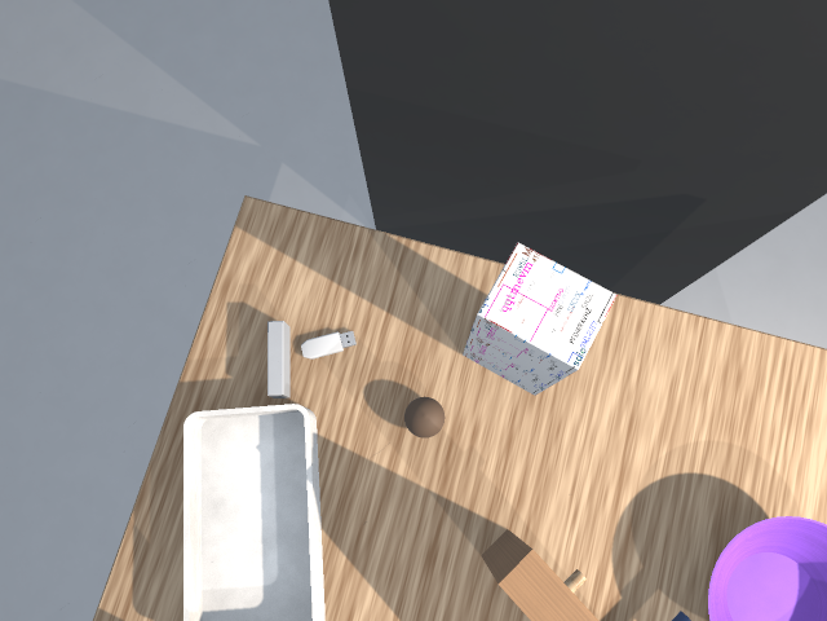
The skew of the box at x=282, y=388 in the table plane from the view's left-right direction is 88 degrees.
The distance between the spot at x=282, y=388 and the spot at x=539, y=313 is 23.2 centimetres.
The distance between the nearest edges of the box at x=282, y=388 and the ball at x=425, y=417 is 9.9 centimetres.
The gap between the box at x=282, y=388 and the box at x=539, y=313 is 14.8 centimetres.
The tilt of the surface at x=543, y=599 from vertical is 90 degrees.
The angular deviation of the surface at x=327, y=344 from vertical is 89 degrees.
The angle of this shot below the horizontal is 77 degrees.
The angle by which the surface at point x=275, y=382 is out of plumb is 89 degrees.
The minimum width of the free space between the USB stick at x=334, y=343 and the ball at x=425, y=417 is 7.0 centimetres.
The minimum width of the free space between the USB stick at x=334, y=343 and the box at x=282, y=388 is 1.0 centimetres.
